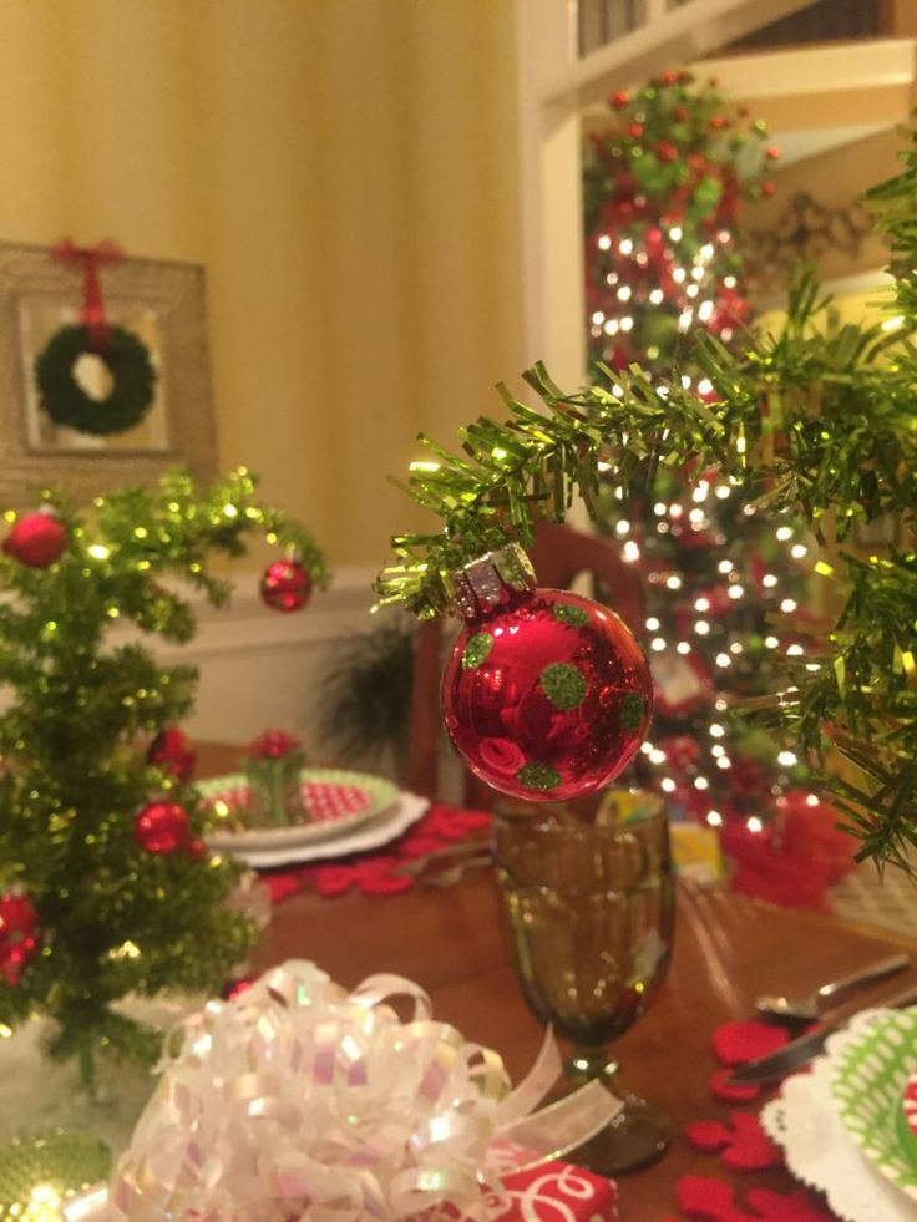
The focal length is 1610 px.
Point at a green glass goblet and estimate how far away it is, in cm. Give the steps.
Pixel: (592, 939)
Edges: (573, 805), (618, 1171)
Size in the image = √((618 - 573)² + (1171 - 805)²) = 369 px
True size ≈ 15.5 cm
Depth = focal length × true size / size in the image = 1610 × 15.5 / 369 = 67.6 cm
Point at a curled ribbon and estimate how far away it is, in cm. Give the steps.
Pixel: (337, 1114)
Edges: (138, 1125), (609, 1095)
Size in the image = √((609 - 138)² + (1125 - 1095)²) = 472 px
True size ≈ 17.2 cm
Depth = focal length × true size / size in the image = 1610 × 17.2 / 472 = 58.7 cm
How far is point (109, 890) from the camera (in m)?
0.691
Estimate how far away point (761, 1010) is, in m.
0.747
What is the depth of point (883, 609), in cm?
49.0
